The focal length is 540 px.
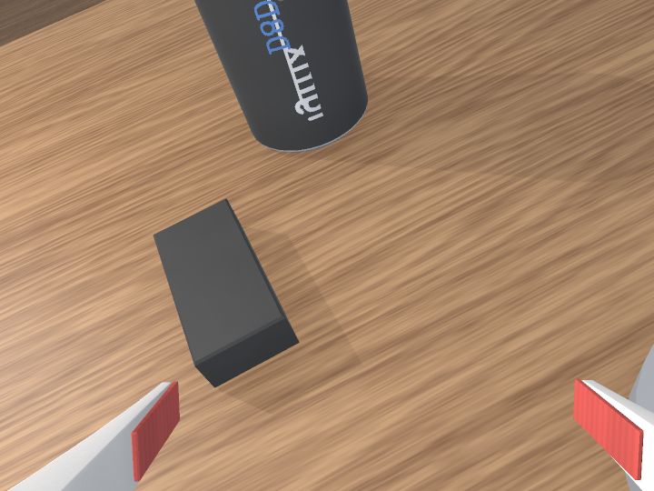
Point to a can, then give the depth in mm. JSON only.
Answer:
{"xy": [290, 68], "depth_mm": 268}

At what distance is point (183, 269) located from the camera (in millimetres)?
246

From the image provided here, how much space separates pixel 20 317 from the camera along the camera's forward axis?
28.4 cm

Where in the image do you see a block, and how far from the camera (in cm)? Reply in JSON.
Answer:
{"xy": [222, 295], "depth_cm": 23.1}

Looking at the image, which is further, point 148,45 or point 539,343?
point 148,45

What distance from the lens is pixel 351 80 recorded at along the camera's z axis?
29.4 centimetres

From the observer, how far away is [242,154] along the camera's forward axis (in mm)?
326

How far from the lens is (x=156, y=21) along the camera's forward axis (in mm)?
472

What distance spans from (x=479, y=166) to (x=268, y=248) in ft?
0.37

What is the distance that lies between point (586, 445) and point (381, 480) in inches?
2.76

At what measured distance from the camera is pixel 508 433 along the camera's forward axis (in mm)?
191

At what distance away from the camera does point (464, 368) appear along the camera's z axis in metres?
0.21

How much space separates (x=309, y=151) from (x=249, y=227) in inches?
2.40

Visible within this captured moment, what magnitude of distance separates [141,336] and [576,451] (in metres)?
0.19

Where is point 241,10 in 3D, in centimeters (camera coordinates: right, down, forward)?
(-3.9, -10.6, 24.6)

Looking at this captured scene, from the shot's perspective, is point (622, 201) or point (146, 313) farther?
point (146, 313)

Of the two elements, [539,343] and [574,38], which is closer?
[539,343]

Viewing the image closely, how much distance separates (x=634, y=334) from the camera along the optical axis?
0.663 feet

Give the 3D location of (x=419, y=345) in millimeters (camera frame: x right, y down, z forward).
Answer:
(37, 41, 220)
